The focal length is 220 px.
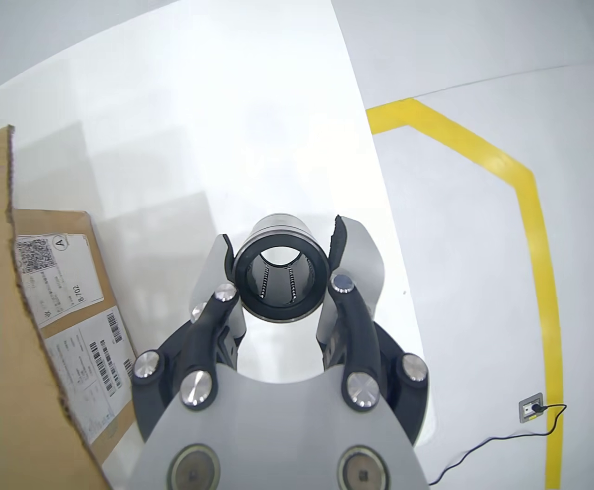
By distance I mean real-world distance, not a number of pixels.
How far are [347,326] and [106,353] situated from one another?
0.262m

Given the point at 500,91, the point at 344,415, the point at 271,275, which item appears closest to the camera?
the point at 344,415

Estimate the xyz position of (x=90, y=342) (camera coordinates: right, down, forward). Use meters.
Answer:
(-0.190, 0.101, 0.202)

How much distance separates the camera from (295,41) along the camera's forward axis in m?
0.222

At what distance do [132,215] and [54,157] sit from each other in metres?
0.115

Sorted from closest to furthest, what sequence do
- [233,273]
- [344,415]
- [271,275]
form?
[344,415]
[233,273]
[271,275]

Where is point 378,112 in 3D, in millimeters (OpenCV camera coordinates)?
(340, -470, 811)

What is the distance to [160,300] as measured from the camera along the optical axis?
0.251m

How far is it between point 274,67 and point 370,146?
13.0 cm

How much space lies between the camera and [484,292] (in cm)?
82.9

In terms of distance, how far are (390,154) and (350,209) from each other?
0.721m

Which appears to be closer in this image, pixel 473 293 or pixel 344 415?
pixel 344 415

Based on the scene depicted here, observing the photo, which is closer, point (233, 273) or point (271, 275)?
point (233, 273)

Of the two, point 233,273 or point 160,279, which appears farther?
point 160,279

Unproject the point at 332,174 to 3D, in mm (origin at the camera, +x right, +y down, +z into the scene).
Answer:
(47, -67, 234)

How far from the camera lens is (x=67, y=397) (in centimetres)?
16.5

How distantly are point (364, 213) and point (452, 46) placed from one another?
41.88 inches

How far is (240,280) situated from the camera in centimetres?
10.9

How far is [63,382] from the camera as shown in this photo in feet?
0.546

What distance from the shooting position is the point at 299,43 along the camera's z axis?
223 mm

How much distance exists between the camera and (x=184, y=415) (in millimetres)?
53

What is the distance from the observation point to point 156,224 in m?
0.243

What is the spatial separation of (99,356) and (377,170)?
337mm
